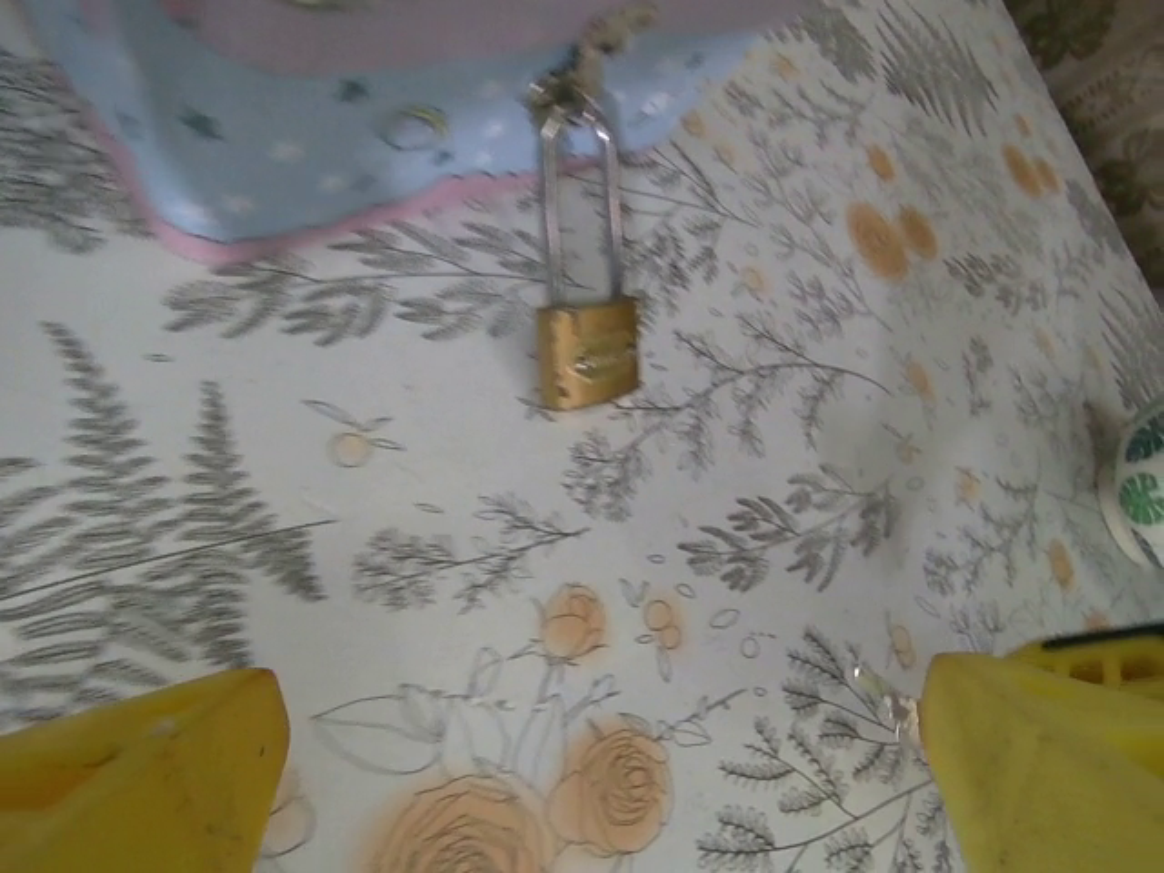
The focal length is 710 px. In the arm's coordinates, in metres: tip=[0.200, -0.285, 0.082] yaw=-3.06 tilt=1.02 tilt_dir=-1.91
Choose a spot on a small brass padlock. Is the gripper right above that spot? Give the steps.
Small brass padlock: pixel (588, 344)
Going straight down, the gripper lands at: (420, 722)
Offset right in the image ≈ 0.027 m
Offset up in the image ≈ 0.087 m
Image right, in the arm's axes = (cos(yaw), sin(yaw)) = (cos(-3.06), sin(-3.06)) = (-0.997, -0.082)
Image up, in the arm's axes = (-sin(yaw), cos(yaw)) = (0.082, -0.997)
Move = offset right * image right + offset up * image up = 0.027 * (-0.997, -0.082) + 0.087 * (0.082, -0.997) = (-0.020, -0.089) m
Goal = tip + move = (0.200, -0.285) + (-0.020, -0.089) = (0.180, -0.374) m
Distance to move = sqrt((-0.020)^2 + (-0.089)^2) = 0.091 m
Lined up (within 0.02 m)? 0.091 >= 0.02, so no
